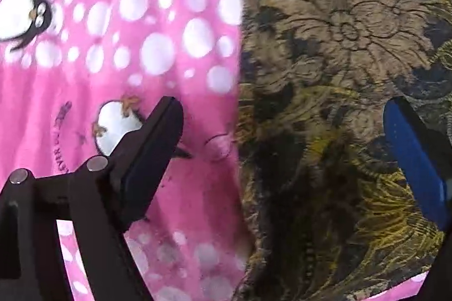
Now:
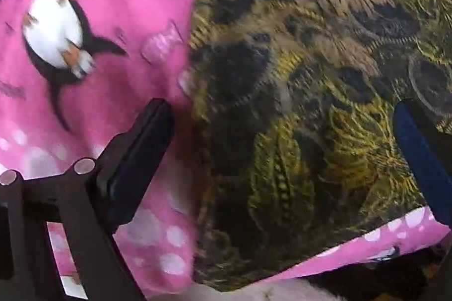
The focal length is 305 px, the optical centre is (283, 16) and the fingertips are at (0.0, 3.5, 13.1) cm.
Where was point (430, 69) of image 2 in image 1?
out of view
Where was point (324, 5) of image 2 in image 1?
[361, 78]
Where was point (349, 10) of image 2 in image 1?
[387, 77]
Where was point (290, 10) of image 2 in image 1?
[327, 92]
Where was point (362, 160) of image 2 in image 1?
[391, 222]
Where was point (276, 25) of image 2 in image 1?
[311, 112]
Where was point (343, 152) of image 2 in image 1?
[374, 216]
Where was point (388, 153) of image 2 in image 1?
[419, 212]
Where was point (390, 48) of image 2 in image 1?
[428, 108]
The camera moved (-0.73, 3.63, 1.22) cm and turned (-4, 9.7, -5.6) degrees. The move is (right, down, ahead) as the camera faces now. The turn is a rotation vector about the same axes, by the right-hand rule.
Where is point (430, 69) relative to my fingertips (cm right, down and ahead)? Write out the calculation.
In image 1: out of view, so can't triangulate
Estimated depth ≈ 20.6 cm
Right of the camera ≈ 10.9 cm
Down from the camera ≈ 3.9 cm
Offset = (right, down, depth) − fingertips = (10.9, 3.9, 20.6) − (0.0, 3.5, 13.1) = (10.9, 0.4, 7.5) cm
Between the fingers? no
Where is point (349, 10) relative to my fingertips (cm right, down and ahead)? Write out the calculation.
In image 1: (387, 77)
Lens distortion: too large to triangulate
Estimated depth ≈ 19.4 cm
Right of the camera = (x − centre x) × depth / focal length = (349 − 283) × 19.4 / 305 = 4.2 cm
Down from the camera = (y − centre y) × depth / focal length = (10 − 16) × 19.4 / 305 = -0.4 cm
Offset = (right, down, depth) − fingertips = (4.2, -0.4, 19.4) − (0.0, 3.5, 13.1) = (4.2, -3.9, 6.3) cm
Between the fingers? no
